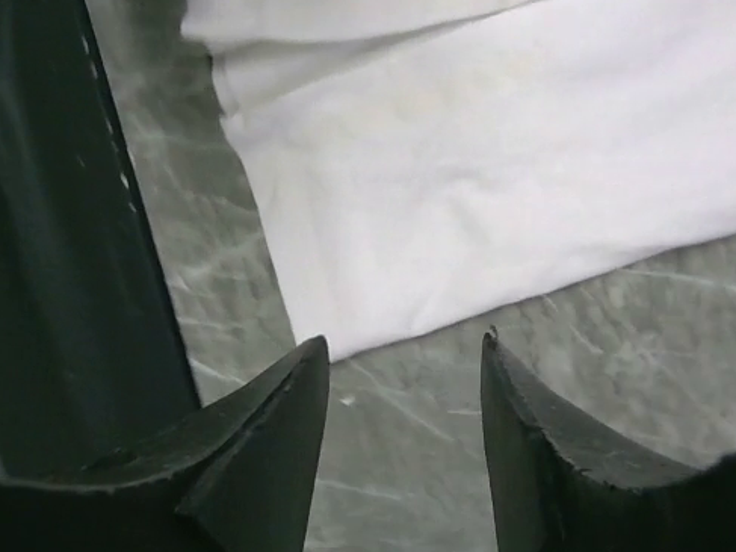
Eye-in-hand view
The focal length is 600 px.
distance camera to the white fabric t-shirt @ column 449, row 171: 26.4 cm
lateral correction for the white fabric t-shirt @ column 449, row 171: right
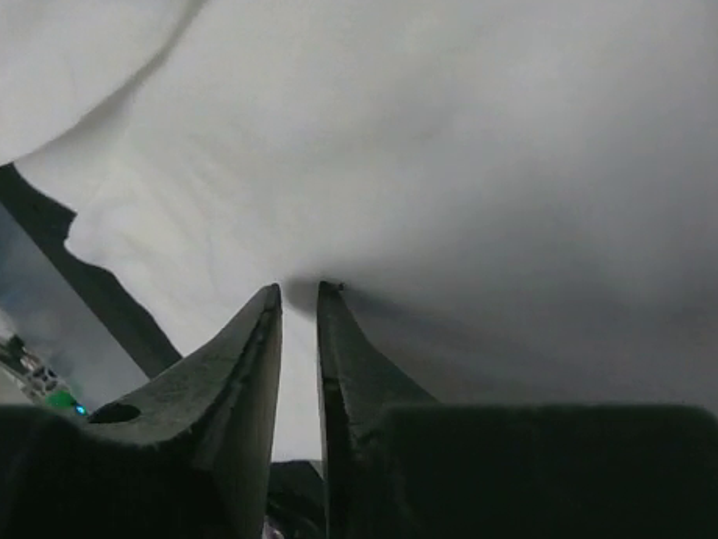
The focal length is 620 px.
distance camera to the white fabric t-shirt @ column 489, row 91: 9.3 cm
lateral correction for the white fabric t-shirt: right
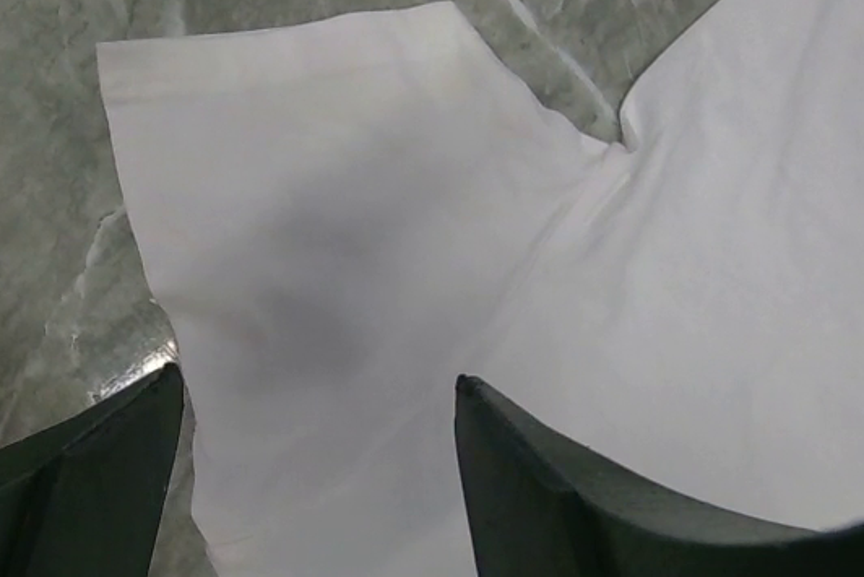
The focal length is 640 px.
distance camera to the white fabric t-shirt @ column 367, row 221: 25.1 cm
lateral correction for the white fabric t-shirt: right
